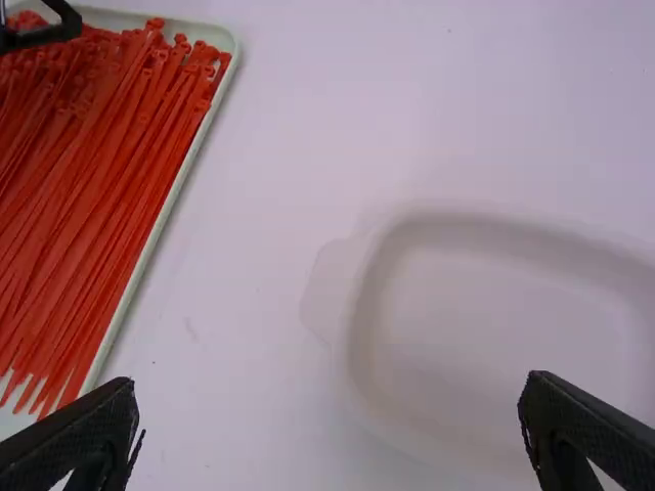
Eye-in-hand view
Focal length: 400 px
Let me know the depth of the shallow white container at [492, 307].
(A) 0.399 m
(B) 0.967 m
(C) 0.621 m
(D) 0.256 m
(D)
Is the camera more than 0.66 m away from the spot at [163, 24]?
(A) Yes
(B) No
(B)
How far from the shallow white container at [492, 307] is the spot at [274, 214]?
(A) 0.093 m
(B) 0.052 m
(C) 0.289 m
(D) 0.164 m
(D)
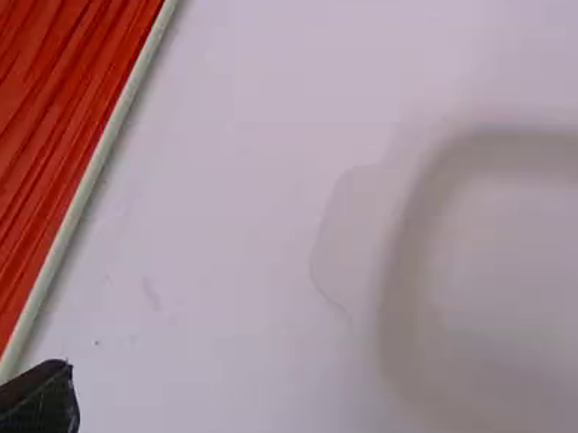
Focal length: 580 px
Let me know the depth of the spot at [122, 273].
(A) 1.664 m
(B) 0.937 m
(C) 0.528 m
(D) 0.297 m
(D)
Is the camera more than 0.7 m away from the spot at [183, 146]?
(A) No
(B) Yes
(A)
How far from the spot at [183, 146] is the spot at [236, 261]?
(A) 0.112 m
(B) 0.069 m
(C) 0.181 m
(B)
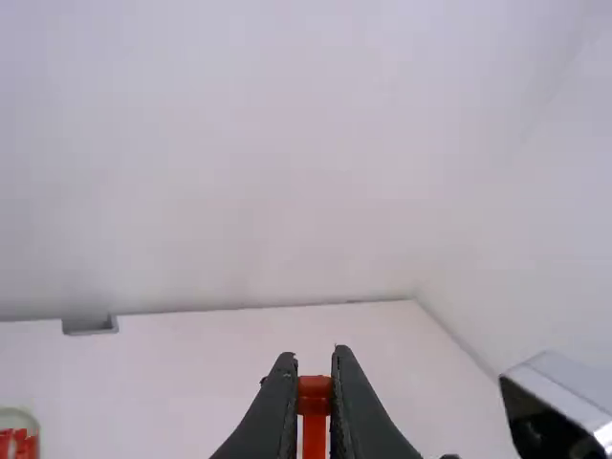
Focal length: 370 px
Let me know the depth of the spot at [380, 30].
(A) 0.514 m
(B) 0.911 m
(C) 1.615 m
(A)
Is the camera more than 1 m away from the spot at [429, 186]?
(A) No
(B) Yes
(A)
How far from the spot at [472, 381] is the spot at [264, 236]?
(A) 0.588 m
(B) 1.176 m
(A)
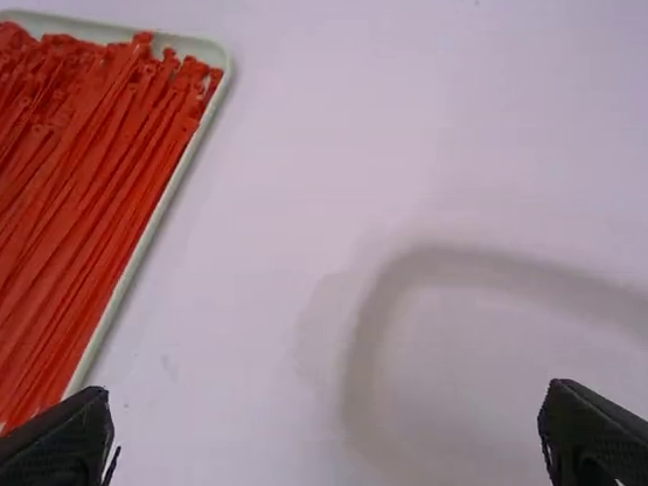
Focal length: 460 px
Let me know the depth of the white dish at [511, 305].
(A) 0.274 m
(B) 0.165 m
(A)
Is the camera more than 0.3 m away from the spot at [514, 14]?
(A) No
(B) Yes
(B)
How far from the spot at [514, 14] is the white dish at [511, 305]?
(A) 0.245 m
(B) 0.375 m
(A)
